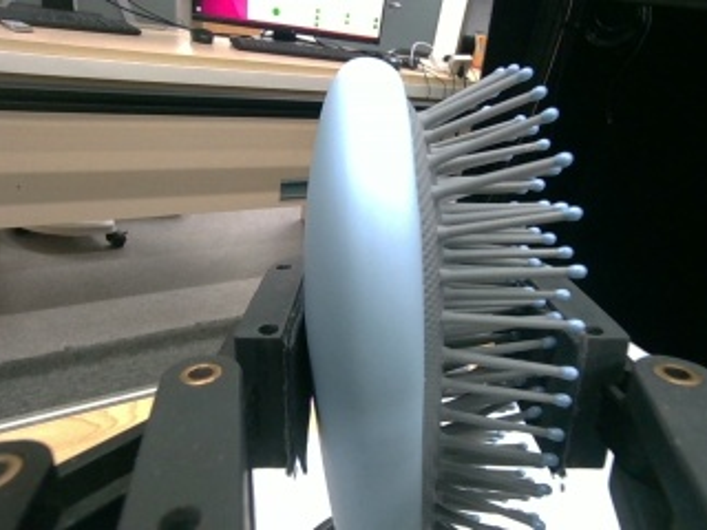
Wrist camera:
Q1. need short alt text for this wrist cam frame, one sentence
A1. A light blue hairbrush with grey bristles between the black jaws of a gripper, with a desk behind it.

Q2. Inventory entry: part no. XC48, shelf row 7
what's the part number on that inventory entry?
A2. XC48

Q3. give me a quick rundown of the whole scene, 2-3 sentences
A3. A light blue hairbrush stands upright between two black gripper jaws, its grey bristles pointing right. Behind it is a desk with a lit monitor and keyboards, above a grey floor. The right side of the background is mostly dark.

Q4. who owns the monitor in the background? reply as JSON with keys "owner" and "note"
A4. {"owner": null, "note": "can't tell from the photo who owns the monitor"}

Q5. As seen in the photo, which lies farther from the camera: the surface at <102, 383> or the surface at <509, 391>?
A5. the surface at <102, 383>

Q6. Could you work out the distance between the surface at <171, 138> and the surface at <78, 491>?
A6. 126.7 cm

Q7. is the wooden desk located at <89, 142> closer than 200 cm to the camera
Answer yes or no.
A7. yes

